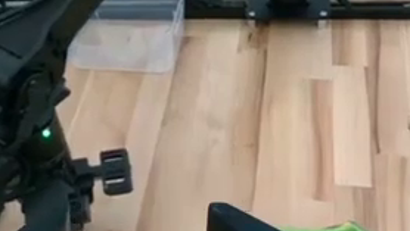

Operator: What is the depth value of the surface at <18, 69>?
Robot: roughly 37.8 centimeters
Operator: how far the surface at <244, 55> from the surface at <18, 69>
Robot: roughly 46.7 centimeters
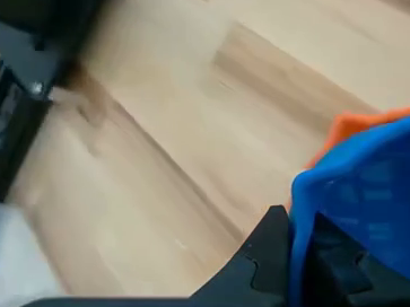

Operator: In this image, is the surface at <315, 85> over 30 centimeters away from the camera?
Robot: no
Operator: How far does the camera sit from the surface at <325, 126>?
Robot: roughly 17.5 centimeters
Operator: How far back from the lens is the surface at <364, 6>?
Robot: roughly 17.0 centimeters
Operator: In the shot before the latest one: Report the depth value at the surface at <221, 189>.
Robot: roughly 63.5 centimeters
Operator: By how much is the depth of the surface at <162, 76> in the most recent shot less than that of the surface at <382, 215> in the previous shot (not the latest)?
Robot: 35.2 centimeters
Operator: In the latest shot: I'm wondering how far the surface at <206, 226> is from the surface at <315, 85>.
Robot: roughly 10.2 centimeters
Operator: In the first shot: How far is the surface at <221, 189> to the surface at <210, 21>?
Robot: roughly 33.4 centimeters
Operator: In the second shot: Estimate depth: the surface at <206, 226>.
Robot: roughly 21.6 centimeters
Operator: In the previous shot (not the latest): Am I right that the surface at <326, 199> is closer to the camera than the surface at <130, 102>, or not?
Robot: yes
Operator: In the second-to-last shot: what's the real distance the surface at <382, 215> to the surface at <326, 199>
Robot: roughly 6.2 centimeters
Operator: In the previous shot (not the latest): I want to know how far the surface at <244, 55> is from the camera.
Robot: roughly 79.1 centimeters
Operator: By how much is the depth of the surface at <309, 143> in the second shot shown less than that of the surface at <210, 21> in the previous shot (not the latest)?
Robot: 66.8 centimeters
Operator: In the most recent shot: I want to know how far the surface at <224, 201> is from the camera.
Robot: roughly 21.0 centimeters
